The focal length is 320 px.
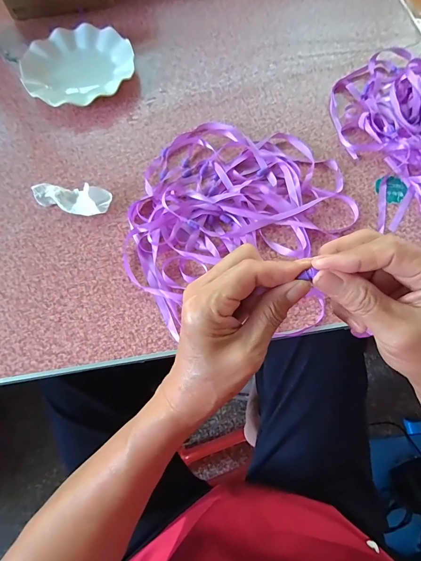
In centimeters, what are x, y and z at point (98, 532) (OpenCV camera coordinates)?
(-8.5, 19.2, 24.0)

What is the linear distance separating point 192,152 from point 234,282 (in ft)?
1.12

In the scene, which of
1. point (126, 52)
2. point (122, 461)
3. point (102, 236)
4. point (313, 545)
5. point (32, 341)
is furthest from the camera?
point (126, 52)

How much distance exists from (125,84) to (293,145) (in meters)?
0.29

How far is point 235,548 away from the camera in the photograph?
11.19 inches

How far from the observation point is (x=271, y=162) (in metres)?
0.46

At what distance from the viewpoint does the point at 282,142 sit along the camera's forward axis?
1.590 feet

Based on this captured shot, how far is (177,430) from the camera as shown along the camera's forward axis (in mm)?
235

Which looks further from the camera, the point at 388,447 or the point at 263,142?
the point at 388,447

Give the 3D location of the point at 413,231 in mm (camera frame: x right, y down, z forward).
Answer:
(271, -66, 423)

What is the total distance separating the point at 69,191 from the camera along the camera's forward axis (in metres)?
0.44

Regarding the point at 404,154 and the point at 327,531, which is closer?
the point at 327,531

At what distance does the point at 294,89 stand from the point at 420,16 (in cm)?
30.7

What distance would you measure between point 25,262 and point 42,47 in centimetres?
38.5

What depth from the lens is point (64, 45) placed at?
545 millimetres

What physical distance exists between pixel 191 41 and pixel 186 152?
253 mm

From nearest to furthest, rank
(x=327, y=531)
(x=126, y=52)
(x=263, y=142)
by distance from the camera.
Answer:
(x=327, y=531)
(x=263, y=142)
(x=126, y=52)

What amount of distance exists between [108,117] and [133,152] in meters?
0.09

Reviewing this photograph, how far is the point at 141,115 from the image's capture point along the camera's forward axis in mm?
509

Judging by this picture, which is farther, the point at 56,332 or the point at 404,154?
the point at 404,154

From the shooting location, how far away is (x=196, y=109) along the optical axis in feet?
1.68

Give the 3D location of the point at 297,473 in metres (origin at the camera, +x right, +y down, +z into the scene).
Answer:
(0.119, 0.265, 0.435)

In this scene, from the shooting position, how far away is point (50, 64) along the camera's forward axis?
0.53m
